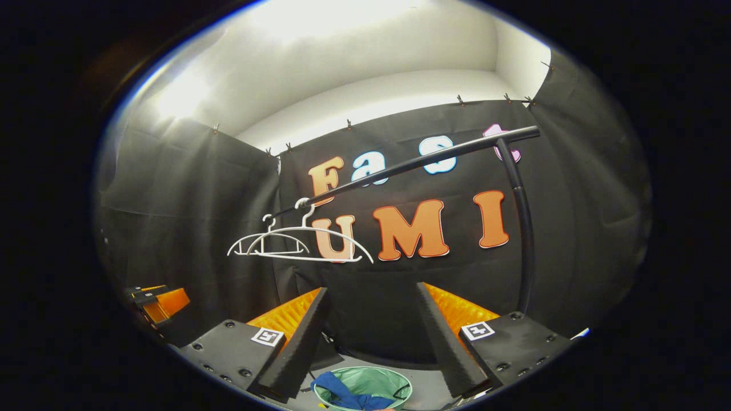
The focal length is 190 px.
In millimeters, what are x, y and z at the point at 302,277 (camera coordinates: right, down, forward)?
(-450, 538, 1132)

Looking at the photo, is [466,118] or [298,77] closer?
[466,118]

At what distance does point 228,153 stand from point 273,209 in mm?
599

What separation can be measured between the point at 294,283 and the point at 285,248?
29.7 cm

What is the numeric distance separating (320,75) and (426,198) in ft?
6.551

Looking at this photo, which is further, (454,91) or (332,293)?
(454,91)

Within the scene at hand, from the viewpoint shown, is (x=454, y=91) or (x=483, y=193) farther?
(x=454, y=91)

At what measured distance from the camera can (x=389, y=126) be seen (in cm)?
105.2

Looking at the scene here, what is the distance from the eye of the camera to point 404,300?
85.6 cm

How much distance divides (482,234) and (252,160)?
1.592m

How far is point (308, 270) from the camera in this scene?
1.120 meters

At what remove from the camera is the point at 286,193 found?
1320 millimetres

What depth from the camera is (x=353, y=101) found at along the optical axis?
1667 mm

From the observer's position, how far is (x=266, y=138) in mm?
2030

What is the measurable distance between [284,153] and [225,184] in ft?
2.144

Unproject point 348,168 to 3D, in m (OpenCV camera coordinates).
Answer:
(-0.124, -0.292, 1.122)

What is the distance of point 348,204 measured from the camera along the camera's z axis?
107.9 centimetres

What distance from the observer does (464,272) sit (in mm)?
758

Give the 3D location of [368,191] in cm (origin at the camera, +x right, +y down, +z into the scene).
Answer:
(0.2, -11.7, 103.9)

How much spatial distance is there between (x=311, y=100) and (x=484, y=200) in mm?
2325

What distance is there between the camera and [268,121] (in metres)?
2.067
